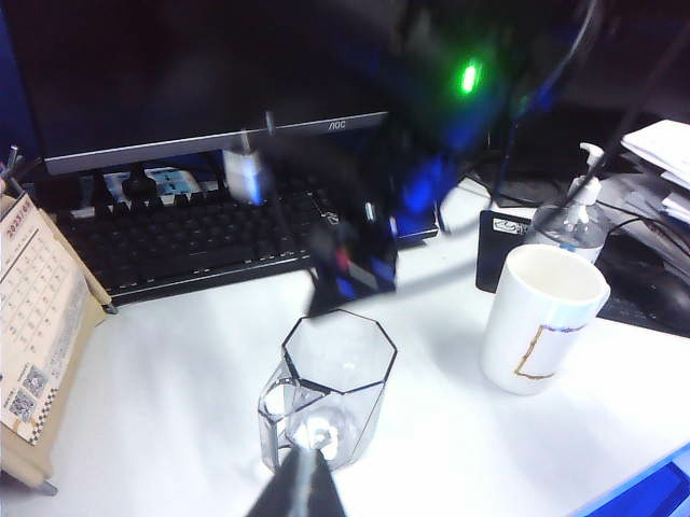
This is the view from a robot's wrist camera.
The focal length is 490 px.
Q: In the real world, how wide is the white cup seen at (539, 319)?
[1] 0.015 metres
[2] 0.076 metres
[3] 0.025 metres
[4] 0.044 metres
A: [2] 0.076 metres
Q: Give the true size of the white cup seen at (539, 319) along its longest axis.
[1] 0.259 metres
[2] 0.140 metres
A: [2] 0.140 metres
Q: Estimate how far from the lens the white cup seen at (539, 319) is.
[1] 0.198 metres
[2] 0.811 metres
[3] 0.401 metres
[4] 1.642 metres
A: [3] 0.401 metres
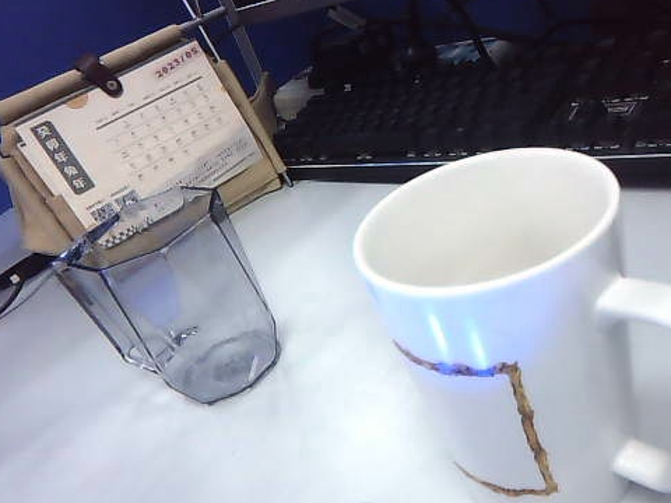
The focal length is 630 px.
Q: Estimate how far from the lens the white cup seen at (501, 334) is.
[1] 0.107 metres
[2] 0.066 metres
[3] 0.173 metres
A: [3] 0.173 metres
